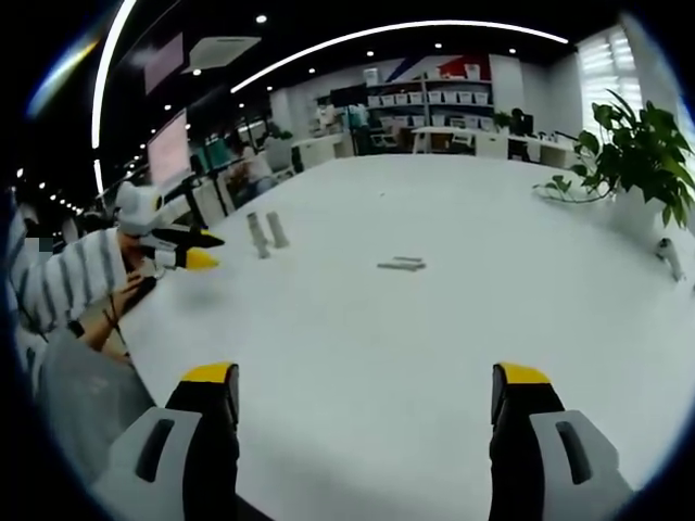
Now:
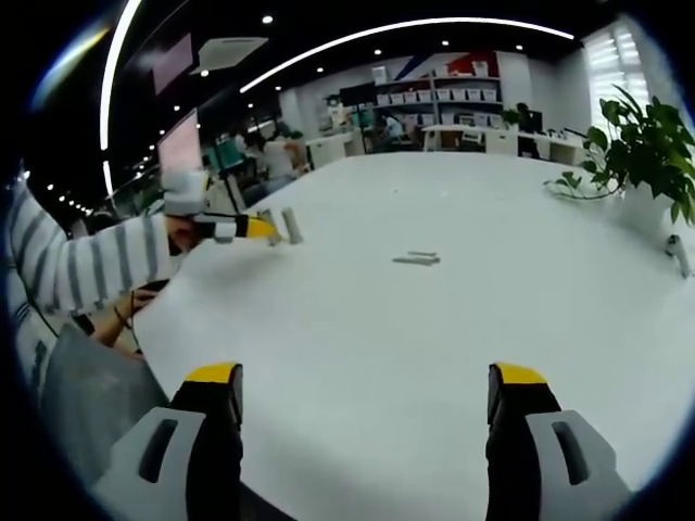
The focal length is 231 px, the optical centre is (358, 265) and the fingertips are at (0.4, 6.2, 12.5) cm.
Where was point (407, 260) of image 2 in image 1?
[393, 266]
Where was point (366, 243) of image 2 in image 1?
[352, 248]
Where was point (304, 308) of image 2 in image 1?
[290, 313]
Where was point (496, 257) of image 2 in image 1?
[484, 262]
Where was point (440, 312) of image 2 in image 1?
[426, 318]
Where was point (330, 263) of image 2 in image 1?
[316, 267]
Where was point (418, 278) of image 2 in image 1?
[406, 283]
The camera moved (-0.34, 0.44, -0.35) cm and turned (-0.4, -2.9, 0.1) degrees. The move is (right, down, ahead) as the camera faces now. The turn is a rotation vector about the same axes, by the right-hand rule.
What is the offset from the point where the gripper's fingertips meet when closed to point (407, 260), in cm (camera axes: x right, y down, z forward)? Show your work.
In image 1: (393, 266)
Lens distortion: small
With the camera's turn undone = (393, 266) rotated by (0.4, 2.9, -0.1) degrees = (405, 264)
Parallax in y = 264 − 260 = 4 px, too small to triangulate
Depth by eye ≈ 30.3 cm
Right of the camera ≈ 6.6 cm
Down from the camera ≈ -0.7 cm
From the fingertips = (right, down, depth) − fingertips = (6.6, -0.7, 30.3) − (0.4, 6.2, 12.5) = (6.2, -6.9, 17.8) cm
Between the fingers? no
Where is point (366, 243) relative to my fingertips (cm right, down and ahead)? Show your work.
In image 1: (352, 248)
Lens distortion: small
With the camera's turn undone = (352, 248) rotated by (0.4, 2.9, -0.1) degrees = (364, 246)
Parallax in y = 246 − 243 = 3 px, too small to triangulate
Depth by eye ≈ 35.8 cm
Right of the camera = (x − centre x) × depth ÷ focal length = (366 − 358) × 35.8 ÷ 231 = 1.2 cm
Down from the camera = (y − centre y) × depth ÷ focal length = (243 − 265) × 35.8 ÷ 231 = -3.4 cm
From the fingertips = (right, down, depth) − fingertips = (1.2, -3.4, 35.8) − (0.4, 6.2, 12.5) = (0.8, -9.6, 23.3) cm
Between the fingers? no
